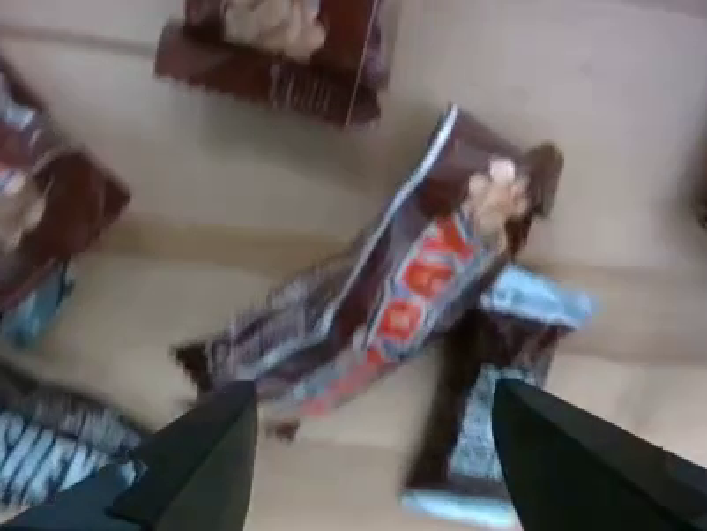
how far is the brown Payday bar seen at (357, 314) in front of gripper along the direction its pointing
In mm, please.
About 6 millimeters, forward only.
